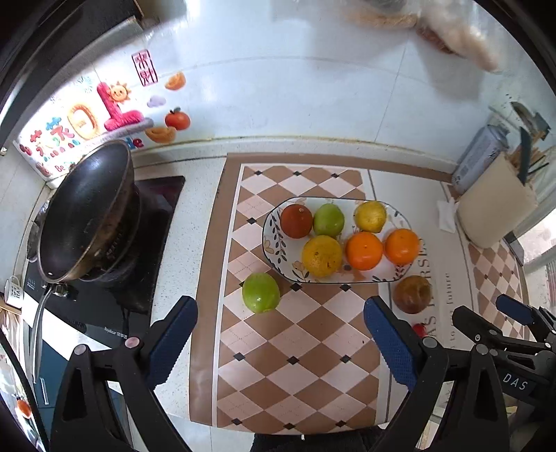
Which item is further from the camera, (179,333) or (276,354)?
(276,354)

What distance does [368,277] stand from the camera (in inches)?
12.68

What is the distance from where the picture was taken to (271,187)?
42.9cm

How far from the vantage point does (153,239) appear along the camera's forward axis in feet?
1.243

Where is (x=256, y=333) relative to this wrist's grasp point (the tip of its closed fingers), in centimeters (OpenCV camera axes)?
(-3.5, 11.8, 17.8)

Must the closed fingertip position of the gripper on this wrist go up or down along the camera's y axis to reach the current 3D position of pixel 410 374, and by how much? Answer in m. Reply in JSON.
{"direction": "down", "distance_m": 0.017}

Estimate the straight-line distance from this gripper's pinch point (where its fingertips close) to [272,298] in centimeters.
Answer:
17.2

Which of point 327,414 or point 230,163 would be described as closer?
point 327,414

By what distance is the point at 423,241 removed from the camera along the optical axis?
369 millimetres

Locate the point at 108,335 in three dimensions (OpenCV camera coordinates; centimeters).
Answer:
(-34.4, 19.9, 28.9)

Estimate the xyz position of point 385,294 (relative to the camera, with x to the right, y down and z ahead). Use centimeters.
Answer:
(18.5, 10.1, 32.9)

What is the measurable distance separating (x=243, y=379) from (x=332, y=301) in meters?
0.192

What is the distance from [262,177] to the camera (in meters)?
0.442

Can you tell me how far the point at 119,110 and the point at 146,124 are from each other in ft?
0.281

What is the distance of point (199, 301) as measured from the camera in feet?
1.086

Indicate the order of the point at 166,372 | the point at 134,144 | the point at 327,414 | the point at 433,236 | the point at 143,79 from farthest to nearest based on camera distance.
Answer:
the point at 134,144 → the point at 433,236 → the point at 143,79 → the point at 327,414 → the point at 166,372

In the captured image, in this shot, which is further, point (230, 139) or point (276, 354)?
point (230, 139)

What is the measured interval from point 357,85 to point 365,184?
21.3 cm

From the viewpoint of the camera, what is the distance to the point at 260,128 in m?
0.419

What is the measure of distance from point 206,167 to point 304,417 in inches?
21.20

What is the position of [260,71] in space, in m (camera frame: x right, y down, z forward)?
(-0.035, -0.291, 0.293)

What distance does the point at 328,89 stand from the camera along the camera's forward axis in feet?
1.055

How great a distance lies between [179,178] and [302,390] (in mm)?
495

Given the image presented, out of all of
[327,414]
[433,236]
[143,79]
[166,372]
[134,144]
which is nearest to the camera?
[166,372]

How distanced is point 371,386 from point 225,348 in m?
0.249

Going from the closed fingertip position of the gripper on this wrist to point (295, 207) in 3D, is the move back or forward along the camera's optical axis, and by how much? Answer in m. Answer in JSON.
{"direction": "forward", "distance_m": 0.204}

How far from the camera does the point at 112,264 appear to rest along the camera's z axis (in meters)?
0.301
